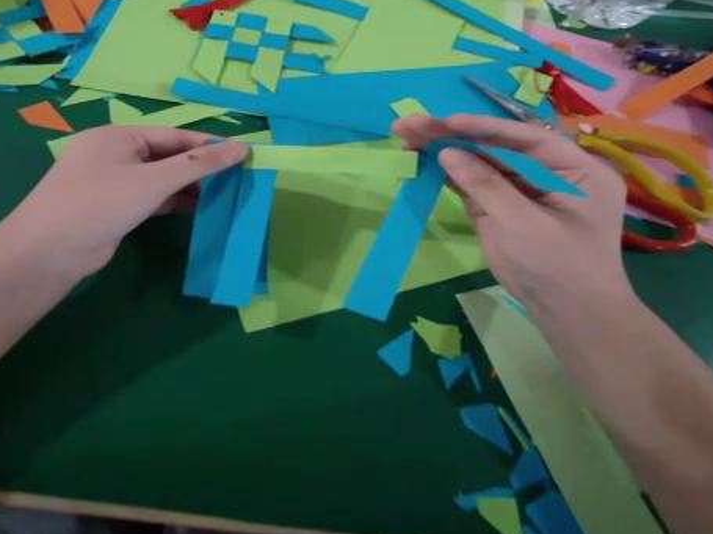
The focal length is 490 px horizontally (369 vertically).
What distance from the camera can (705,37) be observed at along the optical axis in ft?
1.454

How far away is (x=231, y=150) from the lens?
22.7cm

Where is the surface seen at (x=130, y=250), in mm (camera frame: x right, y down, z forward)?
(-121, -10, 256)

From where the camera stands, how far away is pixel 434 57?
13.45 inches

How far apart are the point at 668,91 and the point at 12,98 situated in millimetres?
491

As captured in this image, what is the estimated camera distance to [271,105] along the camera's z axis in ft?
0.979

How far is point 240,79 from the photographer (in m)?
0.301

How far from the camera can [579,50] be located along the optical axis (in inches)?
15.12

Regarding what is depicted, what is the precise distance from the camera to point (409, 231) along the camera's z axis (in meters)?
0.233

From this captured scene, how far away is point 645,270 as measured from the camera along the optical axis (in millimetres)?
345

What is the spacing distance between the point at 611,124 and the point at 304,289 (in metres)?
0.282

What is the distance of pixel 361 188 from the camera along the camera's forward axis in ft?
0.980

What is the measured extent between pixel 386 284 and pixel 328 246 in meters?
0.072

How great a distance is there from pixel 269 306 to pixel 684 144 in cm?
34.0

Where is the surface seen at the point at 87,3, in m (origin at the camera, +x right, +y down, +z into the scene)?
(-0.193, -0.245, 0.281)

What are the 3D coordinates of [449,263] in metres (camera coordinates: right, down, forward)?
(0.053, -0.005, 0.305)

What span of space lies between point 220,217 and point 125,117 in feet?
0.409
